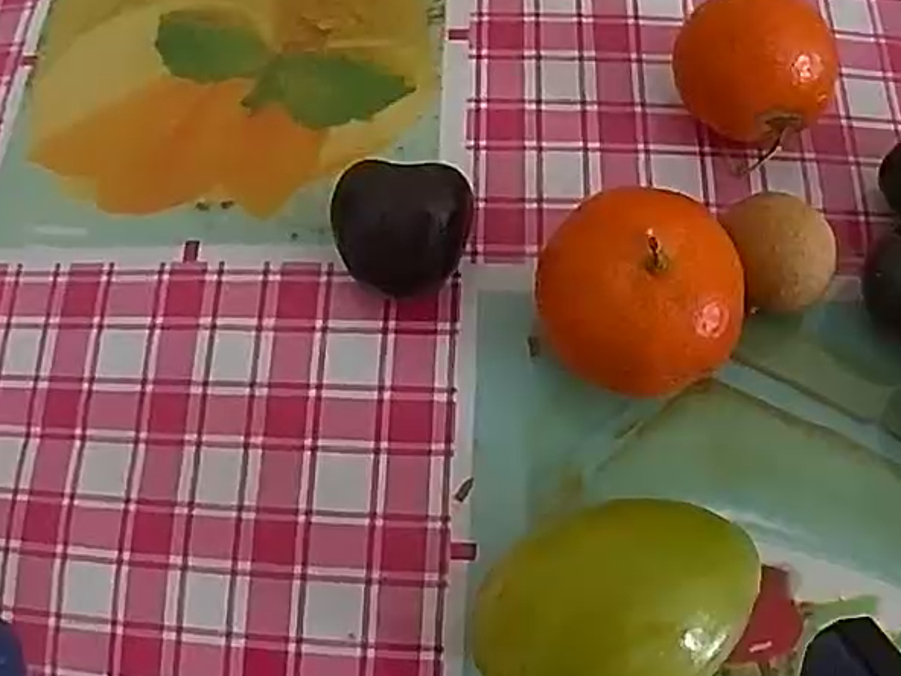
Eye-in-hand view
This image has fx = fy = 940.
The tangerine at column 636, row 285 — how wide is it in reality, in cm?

3.9

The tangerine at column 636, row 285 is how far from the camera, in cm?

16.0

